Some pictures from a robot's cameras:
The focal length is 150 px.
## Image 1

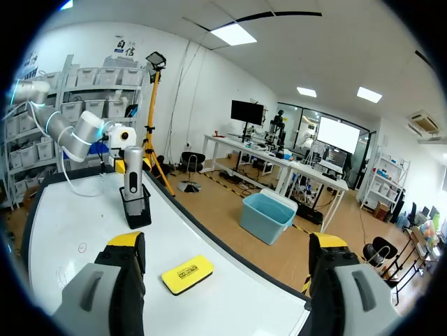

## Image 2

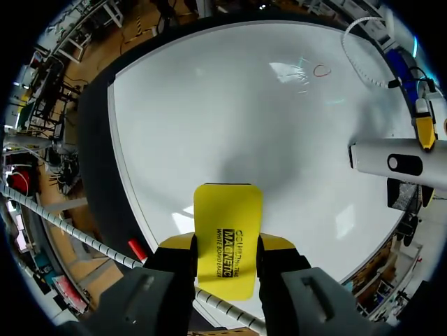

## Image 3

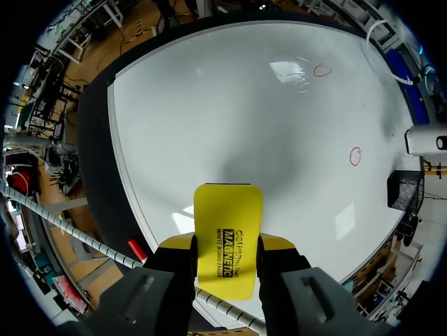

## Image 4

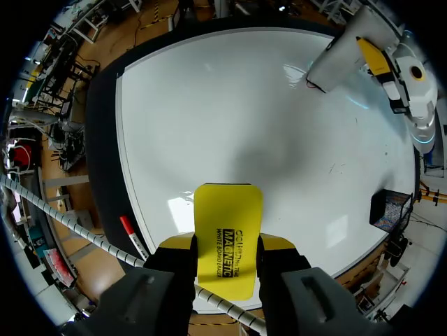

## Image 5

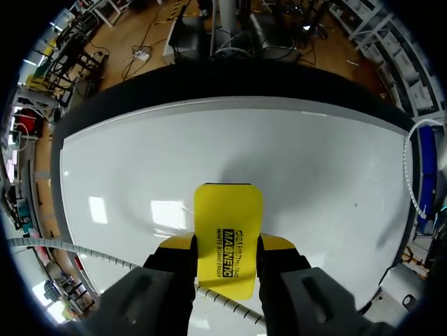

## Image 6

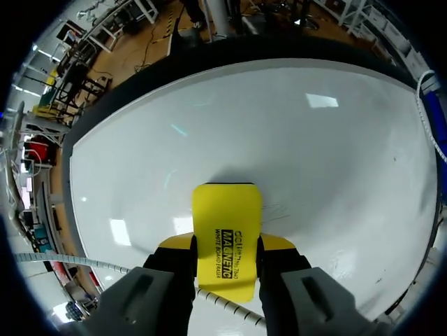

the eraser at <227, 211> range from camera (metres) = 0.09
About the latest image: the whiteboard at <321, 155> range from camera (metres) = 0.11
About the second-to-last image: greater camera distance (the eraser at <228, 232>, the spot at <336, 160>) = spot at <336, 160>
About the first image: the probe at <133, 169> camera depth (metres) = 0.29
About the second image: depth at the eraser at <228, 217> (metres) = 0.10
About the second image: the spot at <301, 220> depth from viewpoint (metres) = 0.18
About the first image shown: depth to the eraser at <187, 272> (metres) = 0.24
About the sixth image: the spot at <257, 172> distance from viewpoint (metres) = 0.12
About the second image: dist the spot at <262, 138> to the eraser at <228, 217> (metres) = 0.12
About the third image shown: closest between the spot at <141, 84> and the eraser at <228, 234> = eraser at <228, 234>
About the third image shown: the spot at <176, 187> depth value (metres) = 0.18
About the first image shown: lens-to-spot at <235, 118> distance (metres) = 2.60
